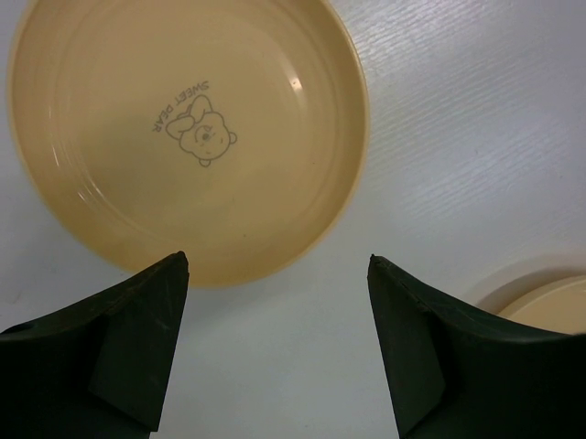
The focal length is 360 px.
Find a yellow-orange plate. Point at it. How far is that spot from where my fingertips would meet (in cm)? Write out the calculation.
Where the fingertips would meet: at (280, 264), depth: about 14.9 cm
Yellow-orange plate: at (198, 127), depth: about 22.1 cm
Ahead = object depth - fingertip depth = 22.1 - 14.9 = 7.2 cm
Right of the fingertips: about -5.4 cm
Down from the fingertips: about -7.6 cm
Straight-line distance = sqrt(ahead^2 + right^2 + down^2) = sqrt(7.2^2 + (-5.4)^2 + (-7.6)^2) = 11.8 cm
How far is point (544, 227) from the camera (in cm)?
26.8
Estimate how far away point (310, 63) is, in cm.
21.2
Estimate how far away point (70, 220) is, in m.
0.214
